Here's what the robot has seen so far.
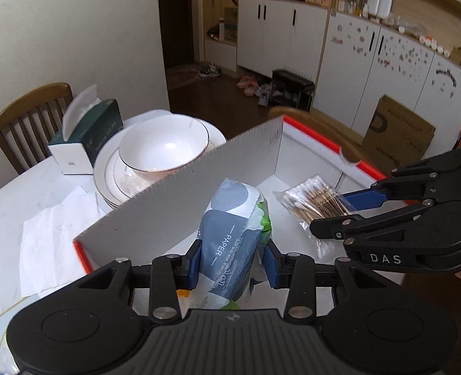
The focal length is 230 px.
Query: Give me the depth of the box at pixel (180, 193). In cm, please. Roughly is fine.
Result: 23cm
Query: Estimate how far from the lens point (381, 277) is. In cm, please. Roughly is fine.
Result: 7cm
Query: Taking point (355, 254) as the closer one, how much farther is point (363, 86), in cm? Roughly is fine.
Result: 125cm
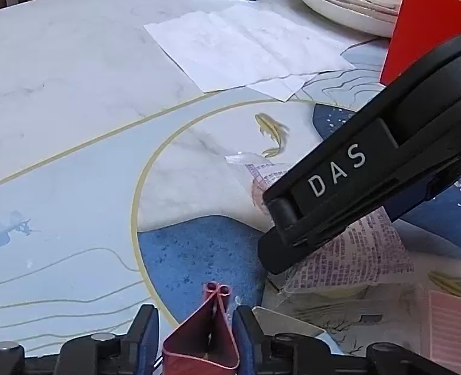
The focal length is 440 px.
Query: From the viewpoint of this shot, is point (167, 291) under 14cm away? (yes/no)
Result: no
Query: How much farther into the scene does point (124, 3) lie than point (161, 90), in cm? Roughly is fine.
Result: 14cm
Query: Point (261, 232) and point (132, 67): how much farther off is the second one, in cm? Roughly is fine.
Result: 12cm
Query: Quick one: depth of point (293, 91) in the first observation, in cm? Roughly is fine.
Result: 183cm
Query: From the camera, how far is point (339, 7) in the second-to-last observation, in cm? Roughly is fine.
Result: 119cm
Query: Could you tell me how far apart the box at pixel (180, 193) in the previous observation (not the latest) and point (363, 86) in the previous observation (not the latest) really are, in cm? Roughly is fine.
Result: 170cm
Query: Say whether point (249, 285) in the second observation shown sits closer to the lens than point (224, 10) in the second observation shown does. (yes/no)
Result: yes
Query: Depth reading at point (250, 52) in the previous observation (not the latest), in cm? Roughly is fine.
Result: 205cm
